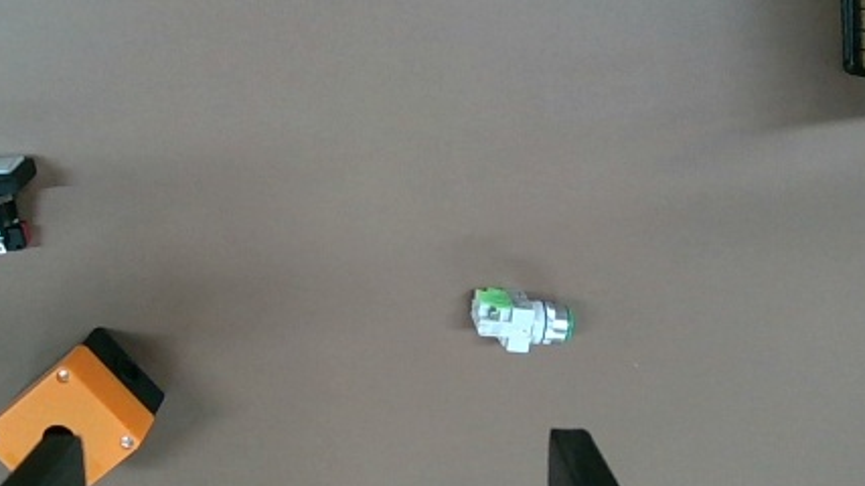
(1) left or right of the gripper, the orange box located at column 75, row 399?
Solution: left
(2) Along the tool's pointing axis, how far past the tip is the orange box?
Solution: Around 311 mm to go.
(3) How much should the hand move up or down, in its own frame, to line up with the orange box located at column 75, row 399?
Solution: Move 118 mm down.
